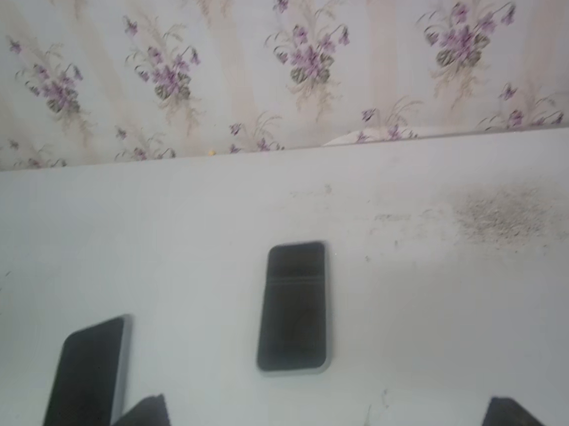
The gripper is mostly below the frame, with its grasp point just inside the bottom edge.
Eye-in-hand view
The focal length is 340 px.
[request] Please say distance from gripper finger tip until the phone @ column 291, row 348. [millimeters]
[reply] From the fingertips, the distance to the phone @ column 291, row 348 comes to 252 mm.
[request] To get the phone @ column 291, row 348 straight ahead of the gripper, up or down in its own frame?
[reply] For pointing at the phone @ column 291, row 348, the required vertical shift in the end effector's frame is down.
